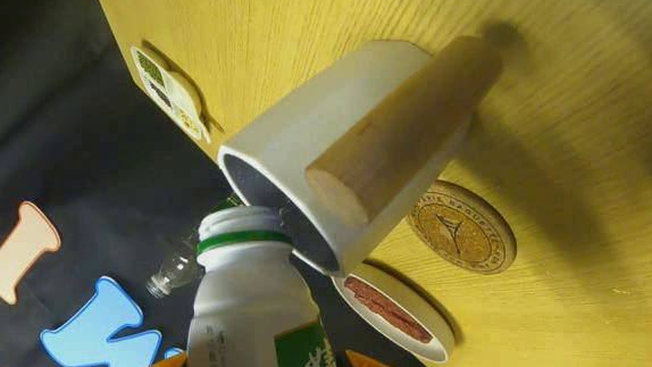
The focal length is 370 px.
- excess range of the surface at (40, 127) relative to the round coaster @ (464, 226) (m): 0.61
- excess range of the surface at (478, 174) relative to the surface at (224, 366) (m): 0.08
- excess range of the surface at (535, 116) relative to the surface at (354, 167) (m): 0.04
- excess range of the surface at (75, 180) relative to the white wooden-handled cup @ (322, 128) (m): 0.69
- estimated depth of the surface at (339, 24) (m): 0.17
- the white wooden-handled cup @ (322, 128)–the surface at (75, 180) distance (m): 0.94
